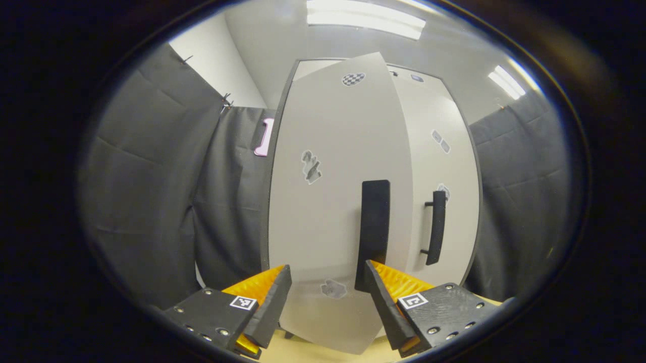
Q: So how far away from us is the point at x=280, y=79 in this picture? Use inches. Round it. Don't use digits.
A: Sixty-eight inches.
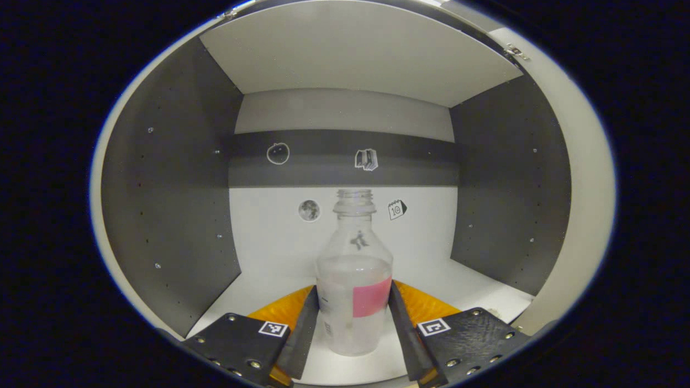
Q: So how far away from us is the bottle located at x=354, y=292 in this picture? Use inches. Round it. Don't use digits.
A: Four inches.
